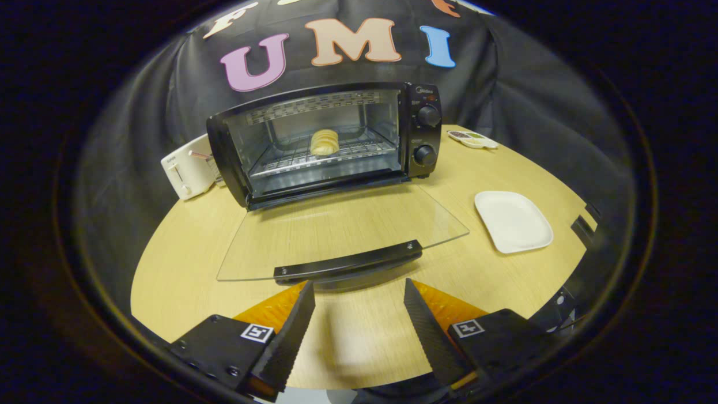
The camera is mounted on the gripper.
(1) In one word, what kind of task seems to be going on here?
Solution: Cooking
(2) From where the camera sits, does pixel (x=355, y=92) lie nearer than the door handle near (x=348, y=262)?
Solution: no
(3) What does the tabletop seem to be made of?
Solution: It seems to be made of light-coloured wood.
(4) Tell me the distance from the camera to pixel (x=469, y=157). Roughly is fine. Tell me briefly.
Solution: 43 cm, roughly.
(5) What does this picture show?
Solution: A two-fingered gripper faces a black countertop oven with its door lowered and a piece of food inside, on a light wood table with a white plate to the right.
